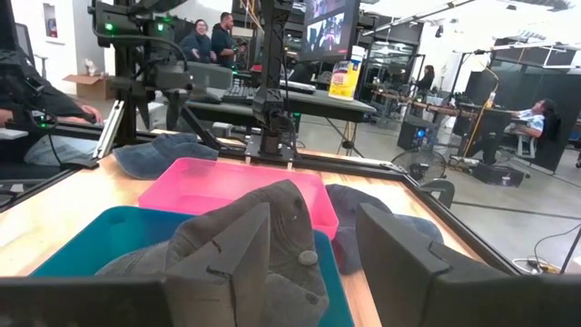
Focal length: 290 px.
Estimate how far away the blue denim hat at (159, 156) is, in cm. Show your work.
True size ≈ 15.7 cm
Edges: (121, 168), (198, 144)
Size in the image = sqrt((198 - 121)^2 + (168 - 144)^2) = 81 px
Depth = focal length * true size / size in the image = 290 * 15.7 / 81 = 56.2 cm
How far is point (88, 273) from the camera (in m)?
0.29
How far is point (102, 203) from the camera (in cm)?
48.0
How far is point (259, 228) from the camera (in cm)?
8.1
